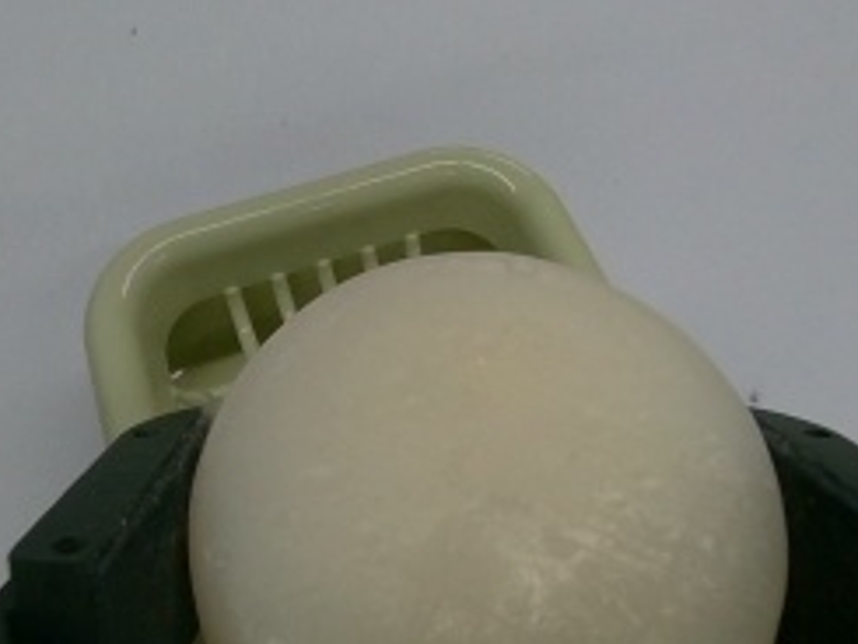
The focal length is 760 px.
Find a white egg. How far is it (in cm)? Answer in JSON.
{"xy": [488, 526], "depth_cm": 7.2}
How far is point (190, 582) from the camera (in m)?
0.09
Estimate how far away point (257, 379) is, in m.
0.09
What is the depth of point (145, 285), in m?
0.13
